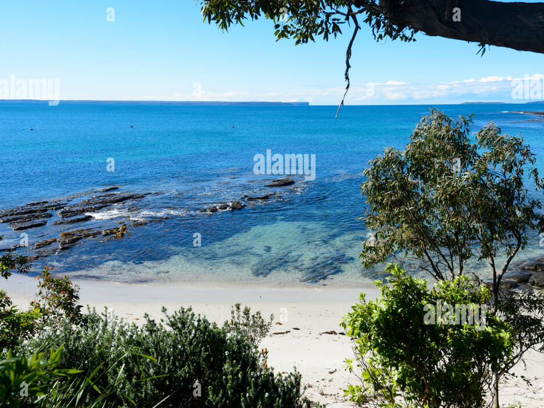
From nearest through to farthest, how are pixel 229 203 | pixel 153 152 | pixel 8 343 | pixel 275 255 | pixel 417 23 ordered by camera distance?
pixel 417 23 → pixel 8 343 → pixel 275 255 → pixel 229 203 → pixel 153 152

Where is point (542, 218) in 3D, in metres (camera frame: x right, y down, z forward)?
(6.13, 0.32, 9.44)

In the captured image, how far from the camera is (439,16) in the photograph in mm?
4300

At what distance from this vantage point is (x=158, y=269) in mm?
24520

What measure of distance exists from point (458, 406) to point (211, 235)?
25.4 metres

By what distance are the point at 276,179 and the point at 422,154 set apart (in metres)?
38.7

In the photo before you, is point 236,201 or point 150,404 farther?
point 236,201

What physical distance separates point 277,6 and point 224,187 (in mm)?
39588

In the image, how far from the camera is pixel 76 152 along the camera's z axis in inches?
3001

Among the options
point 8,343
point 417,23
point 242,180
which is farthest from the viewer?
point 242,180

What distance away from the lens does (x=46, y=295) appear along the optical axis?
37.5 feet

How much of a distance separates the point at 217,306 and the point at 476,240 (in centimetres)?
1213

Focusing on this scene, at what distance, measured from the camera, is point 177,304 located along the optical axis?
64.0 feet

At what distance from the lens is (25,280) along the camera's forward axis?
76.7 ft

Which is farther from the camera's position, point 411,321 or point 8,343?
point 8,343

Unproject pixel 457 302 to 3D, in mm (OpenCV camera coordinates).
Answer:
(2457, 1294, 5569)

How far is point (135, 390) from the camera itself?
16.6 ft

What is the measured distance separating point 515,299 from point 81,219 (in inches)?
1235

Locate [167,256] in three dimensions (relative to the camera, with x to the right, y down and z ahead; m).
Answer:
(-6.42, 3.20, 26.29)

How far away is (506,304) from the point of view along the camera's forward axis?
8880 mm

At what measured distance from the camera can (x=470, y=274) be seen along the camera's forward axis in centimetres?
2019

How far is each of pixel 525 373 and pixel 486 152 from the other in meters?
6.91

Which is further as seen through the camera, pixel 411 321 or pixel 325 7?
pixel 325 7
